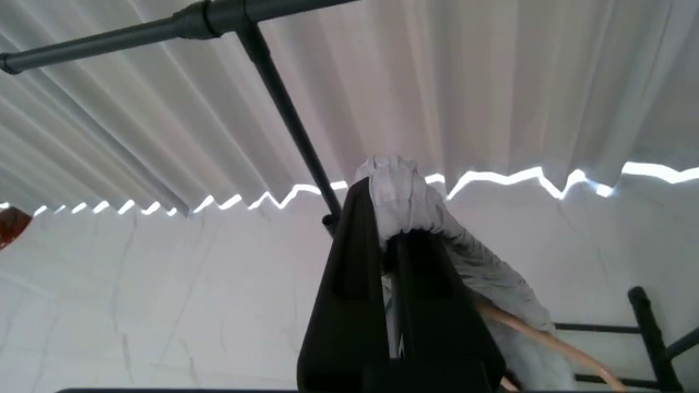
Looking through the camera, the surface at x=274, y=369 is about 1.25 m away.
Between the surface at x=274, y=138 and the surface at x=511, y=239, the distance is 1.01 m.
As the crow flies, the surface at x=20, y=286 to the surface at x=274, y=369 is 1.63 m.
